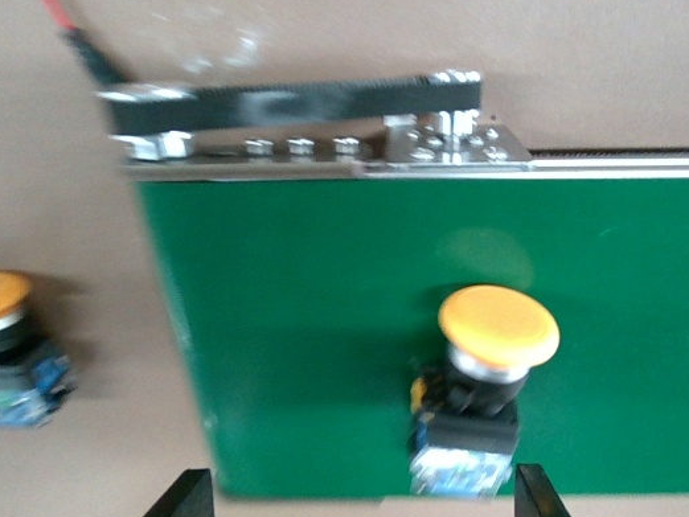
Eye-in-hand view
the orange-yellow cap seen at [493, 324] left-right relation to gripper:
right
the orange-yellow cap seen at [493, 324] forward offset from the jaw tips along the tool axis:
0.6 in
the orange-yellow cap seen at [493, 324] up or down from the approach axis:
up
